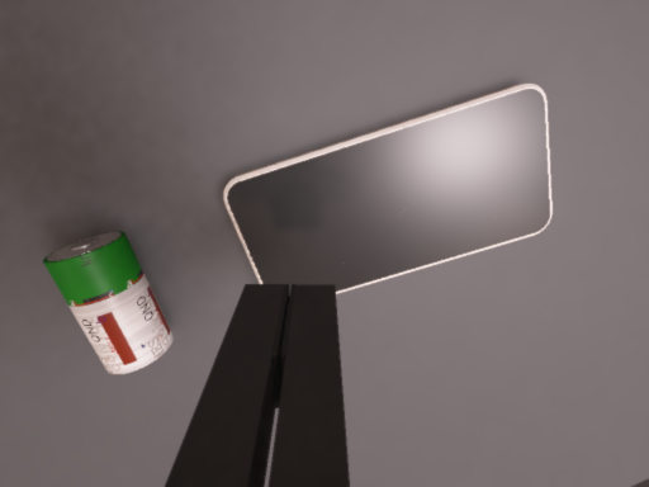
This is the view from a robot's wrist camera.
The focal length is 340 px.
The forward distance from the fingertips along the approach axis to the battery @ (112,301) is 28 millimetres.
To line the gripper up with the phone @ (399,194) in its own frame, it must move 24 millimetres up.
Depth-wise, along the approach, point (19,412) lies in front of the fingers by 51 millimetres.
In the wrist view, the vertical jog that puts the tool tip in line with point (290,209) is 18 millimetres up.
